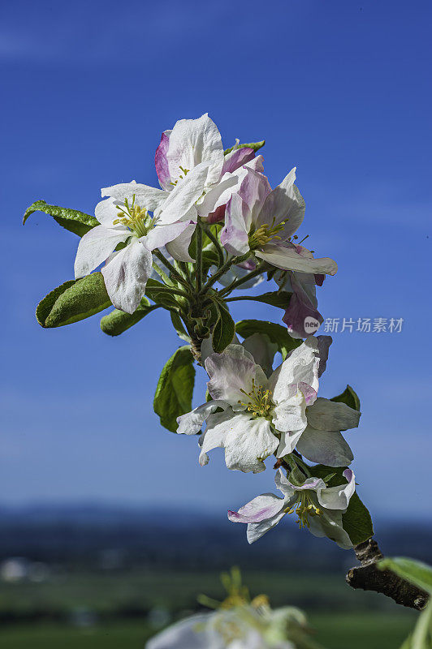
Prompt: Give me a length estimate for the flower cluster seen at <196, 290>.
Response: 11.3 cm.

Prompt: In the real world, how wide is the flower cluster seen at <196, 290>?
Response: 7.6 cm.

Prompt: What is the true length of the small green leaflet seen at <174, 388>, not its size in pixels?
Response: 2.6 cm.

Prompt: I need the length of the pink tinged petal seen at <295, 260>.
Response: 2.1 cm.

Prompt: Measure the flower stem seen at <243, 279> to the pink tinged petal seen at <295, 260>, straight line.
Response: 2.0 cm.

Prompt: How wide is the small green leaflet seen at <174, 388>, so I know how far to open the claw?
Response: 1.1 cm.

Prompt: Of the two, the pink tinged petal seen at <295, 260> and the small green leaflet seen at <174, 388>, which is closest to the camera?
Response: The pink tinged petal.

